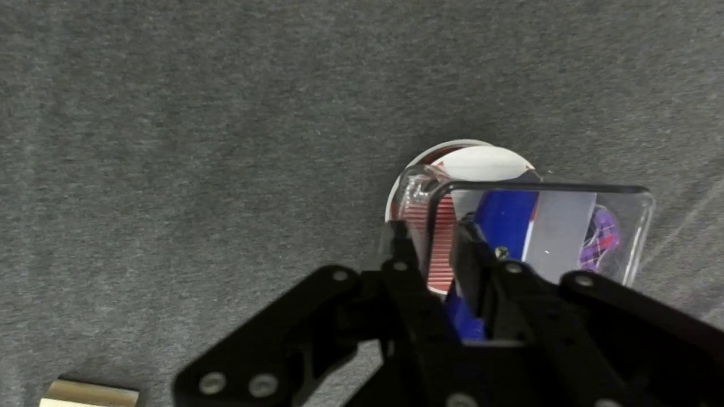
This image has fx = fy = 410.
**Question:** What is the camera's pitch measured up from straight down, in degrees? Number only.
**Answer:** 21

